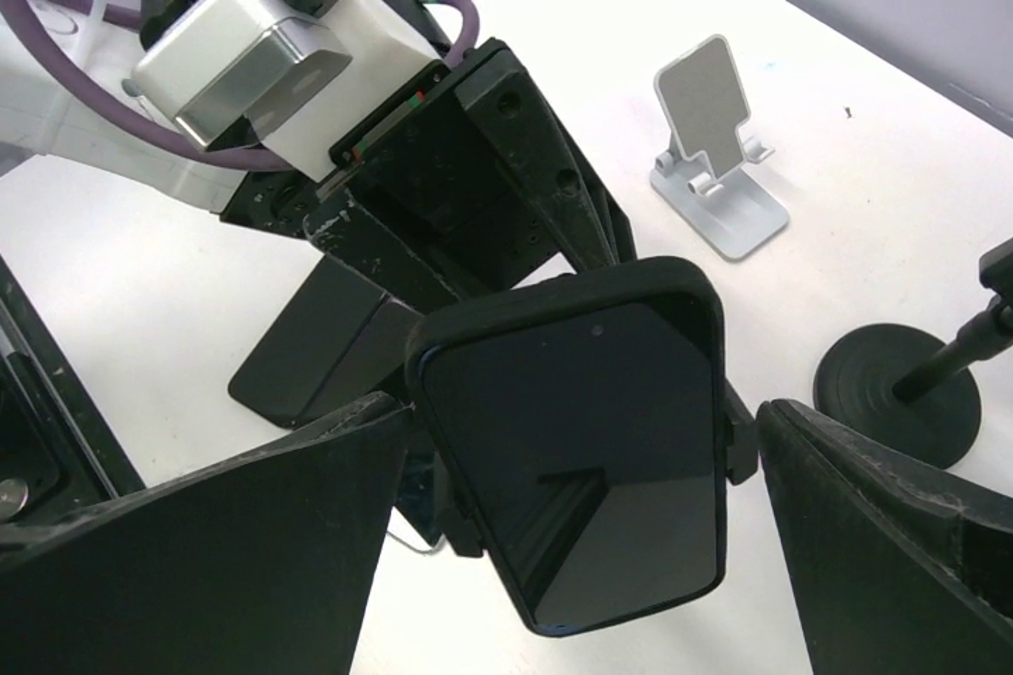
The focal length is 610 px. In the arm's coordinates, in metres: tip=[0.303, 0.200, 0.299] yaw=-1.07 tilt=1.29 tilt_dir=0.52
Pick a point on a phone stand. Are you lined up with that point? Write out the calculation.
Phone stand: at (722, 207)
Going straight down, the gripper lands at: (581, 409)
Offset right in the image ≈ 0.090 m
Offset up in the image ≈ 0.253 m
Image right, in the arm's axes = (cos(yaw), sin(yaw)) = (cos(-1.07), sin(-1.07)) = (0.480, -0.877)
Image up, in the arm's axes = (-sin(yaw), cos(yaw)) = (0.877, 0.480)
Move = offset right × image right + offset up × image up = 0.090 × (0.480, -0.877) + 0.253 × (0.877, 0.480) = (0.265, 0.043) m
Target = tip + move = (0.303, 0.200) + (0.265, 0.043) = (0.568, 0.243) m
Length of the move = √(0.265² + 0.043²) = 0.268 m
Lined up (within 0.02 m)? 0.268 ≥ 0.02, so no
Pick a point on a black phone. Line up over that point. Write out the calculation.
Black phone: at (564, 371)
Going straight down, the gripper lands at: (581, 409)
Offset right in the image ≈ -0.003 m
Offset up in the image ≈ 0.005 m
Image right, in the arm's axes = (cos(yaw), sin(yaw)) = (cos(-1.07), sin(-1.07)) = (0.480, -0.877)
Image up, in the arm's axes = (-sin(yaw), cos(yaw)) = (0.877, 0.480)
Move = offset right × image right + offset up × image up = -0.003 × (0.480, -0.877) + 0.005 × (0.877, 0.480) = (0.003, 0.005) m
Target = tip + move = (0.303, 0.200) + (0.003, 0.005) = (0.306, 0.205) m
Length of the move = √(0.003² + 0.005²) = 0.006 m
Already lined up (within 0.02 m)? 0.006 < 0.02, so yes
